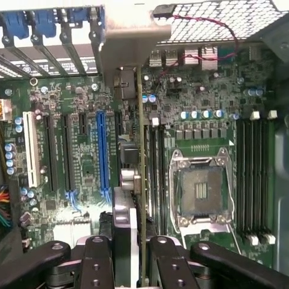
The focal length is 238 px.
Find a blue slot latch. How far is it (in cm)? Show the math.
Location: (17, 24)
Edge pixels: (6, 28), (27, 21)
Span in pixels = sqrt((27 - 6)^2 + (28 - 21)^2) = 22 px
True span: about 1.4 cm
Distance = focal length * true span / span in pixels = 238 * 1.4 / 22 = 15.1 cm
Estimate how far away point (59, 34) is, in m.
0.165
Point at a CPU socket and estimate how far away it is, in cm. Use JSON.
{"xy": [200, 193], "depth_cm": 28.6}
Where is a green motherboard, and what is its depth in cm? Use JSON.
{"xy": [203, 114], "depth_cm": 27.1}
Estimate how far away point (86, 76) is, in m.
0.273
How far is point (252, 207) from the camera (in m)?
0.288
